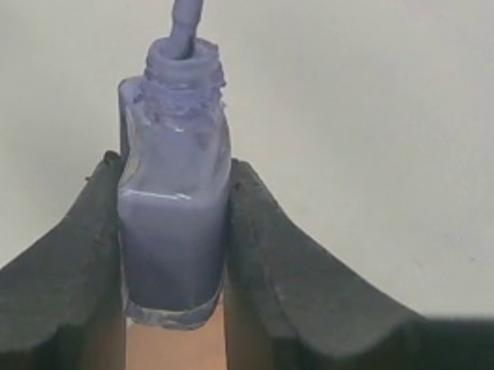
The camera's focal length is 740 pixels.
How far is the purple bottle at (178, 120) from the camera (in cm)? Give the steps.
Real size ≈ 1.8 cm
Endpoints: (120, 119), (225, 121)
Apparent size = √((225 - 120)² + (121 - 119)²) = 105 px
Distance = focal length · real size / apparent size = 740 · 1.8 / 105 = 12.7 cm
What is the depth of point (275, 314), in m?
0.079
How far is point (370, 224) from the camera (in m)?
0.518
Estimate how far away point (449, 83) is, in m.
0.591
